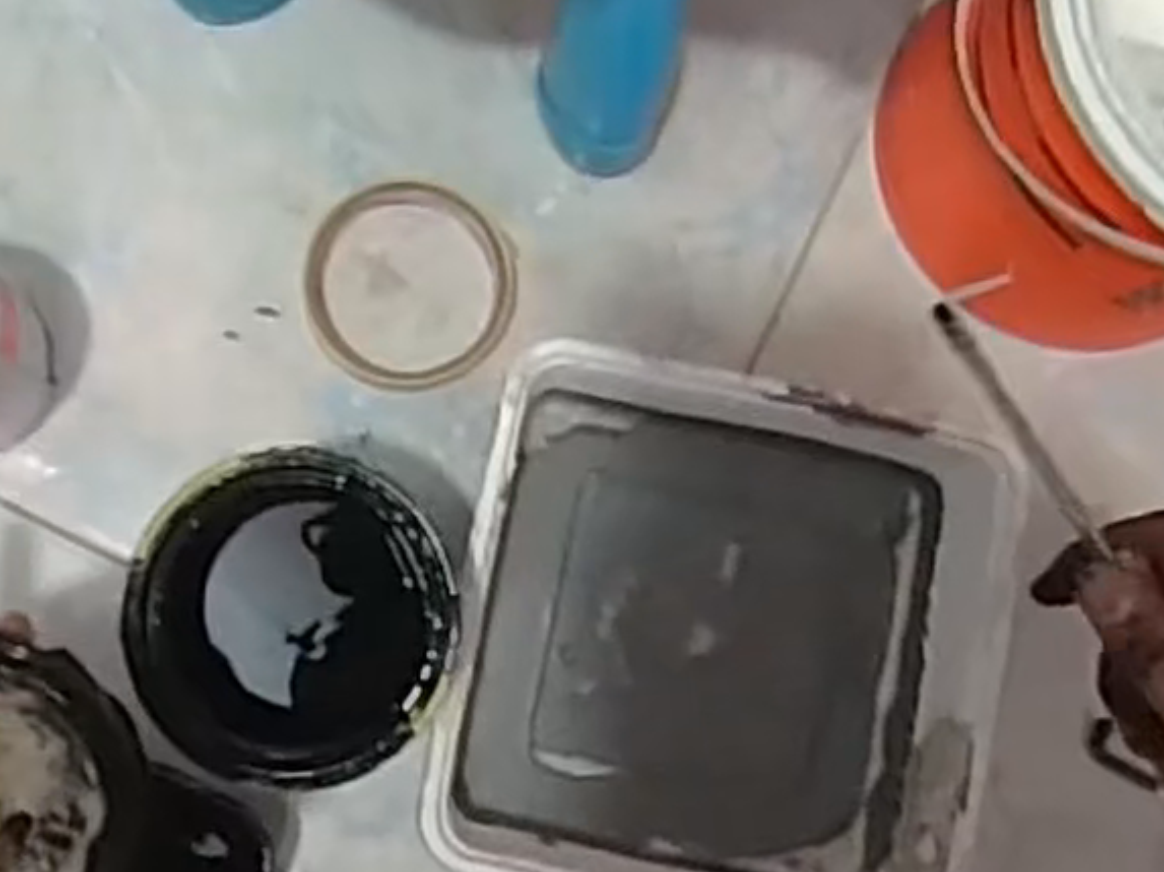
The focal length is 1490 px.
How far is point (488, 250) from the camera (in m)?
0.601
